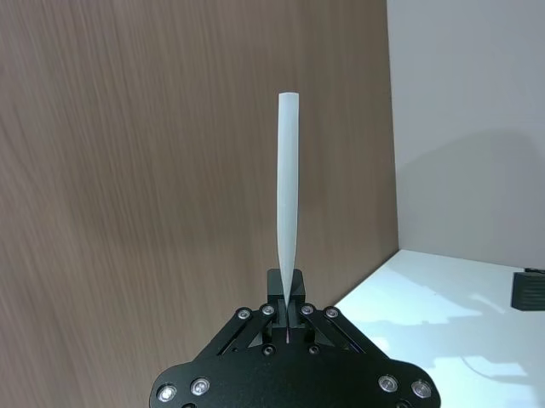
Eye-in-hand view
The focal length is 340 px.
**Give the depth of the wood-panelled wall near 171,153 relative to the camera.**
~342 millimetres.

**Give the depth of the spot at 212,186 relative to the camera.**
~384 millimetres.

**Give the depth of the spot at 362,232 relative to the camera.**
~671 millimetres.

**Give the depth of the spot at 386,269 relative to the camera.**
~743 millimetres.

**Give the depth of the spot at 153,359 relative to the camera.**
~346 millimetres.

